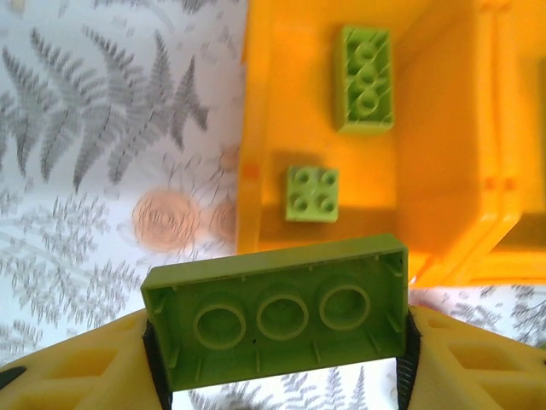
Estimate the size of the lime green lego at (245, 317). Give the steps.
Real size ~ 6.3 cm
Edges: (155, 330), (406, 294)
Size in pixels = sqrt((406 - 155)**2 + (330 - 294)**2) = 254 px
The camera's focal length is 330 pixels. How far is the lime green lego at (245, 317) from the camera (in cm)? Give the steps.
Depth = focal length * real size / size in pixels = 330 * 6.3 / 254 = 8.2 cm
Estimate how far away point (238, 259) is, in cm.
8.4
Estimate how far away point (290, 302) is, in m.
0.086
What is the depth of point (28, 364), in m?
0.065
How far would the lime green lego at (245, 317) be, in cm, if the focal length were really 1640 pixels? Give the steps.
Depth = focal length * real size / size in pixels = 1640 * 6.3 / 254 = 40.7 cm
